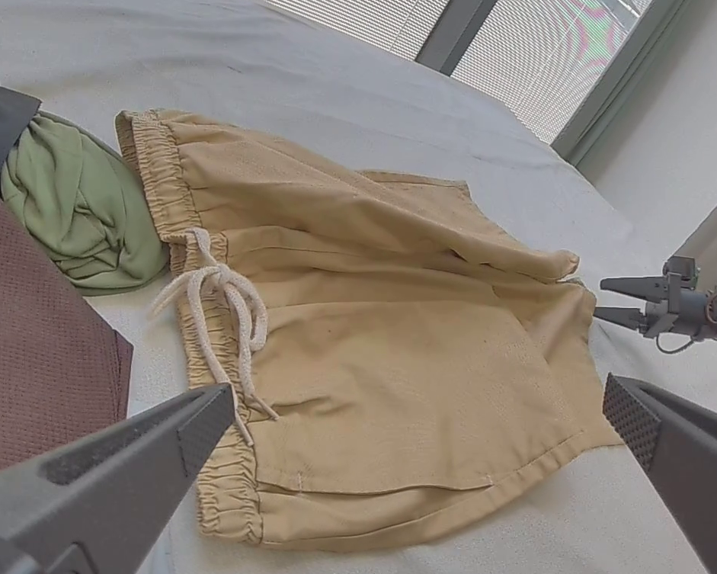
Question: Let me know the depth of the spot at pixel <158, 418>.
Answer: about 8.0 cm

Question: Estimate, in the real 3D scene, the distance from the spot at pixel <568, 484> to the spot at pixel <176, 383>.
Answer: about 29.5 cm

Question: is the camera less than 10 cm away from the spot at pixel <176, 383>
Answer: no

